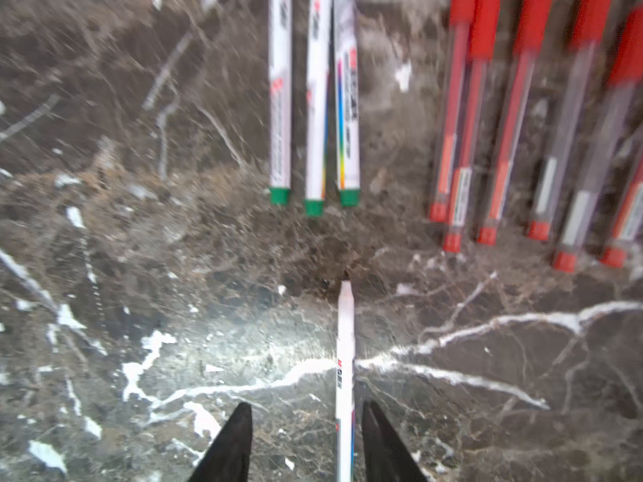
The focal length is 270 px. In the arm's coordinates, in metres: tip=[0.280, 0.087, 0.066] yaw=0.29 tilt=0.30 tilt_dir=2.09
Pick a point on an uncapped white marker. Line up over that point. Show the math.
Uncapped white marker: pixel (345, 368)
Going straight down, the gripper lands at: (309, 318)
Offset right in the image ≈ 0.019 m
Offset up in the image ≈ -0.026 m
Image right, in the arm's axes = (cos(yaw), sin(yaw)) = (cos(0.29), sin(0.29)) = (0.958, 0.286)
Image up, in the arm's axes = (-sin(yaw), cos(yaw)) = (-0.286, 0.958)
Move = offset right × image right + offset up × image up = 0.019 × (0.958, 0.286) + (-0.026) × (-0.286, 0.958) = (0.026, -0.019) m
New position = tip + move = (0.280, 0.087) + (0.026, -0.019) = (0.306, 0.068) m
Distance to move = √(0.026² + (-0.019)²) = 0.032 m
Lined up to begin with (within 0.02 m)? 0.032 ≥ 0.02, so no
